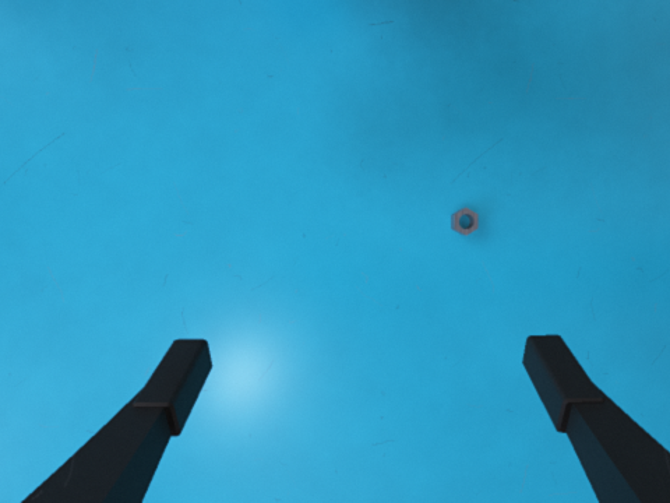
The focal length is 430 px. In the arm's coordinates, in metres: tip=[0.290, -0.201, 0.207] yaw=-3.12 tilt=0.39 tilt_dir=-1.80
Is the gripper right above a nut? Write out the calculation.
Nut: pixel (469, 215)
Where the gripper would land: (337, 270)
Error right in the image ≈ 0.089 m
Error up in the image ≈ 0.035 m
Image right, in the arm's axes = (cos(yaw), sin(yaw)) = (cos(-3.12), sin(-3.12)) = (-1.000, -0.022)
Image up, in the arm's axes = (-sin(yaw), cos(yaw)) = (0.022, -1.000)
Move = error right × image right + error up × image up = 0.089 × (-1.000, -0.022) + 0.035 × (0.022, -1.000) = (-0.088, -0.037) m
Target = tip + move = (0.290, -0.201) + (-0.088, -0.037) = (0.202, -0.238) m
Distance to move = √((-0.088)² + (-0.037)²) = 0.095 m
Lined up (within 0.02 m)? 0.095 ≥ 0.02, so no
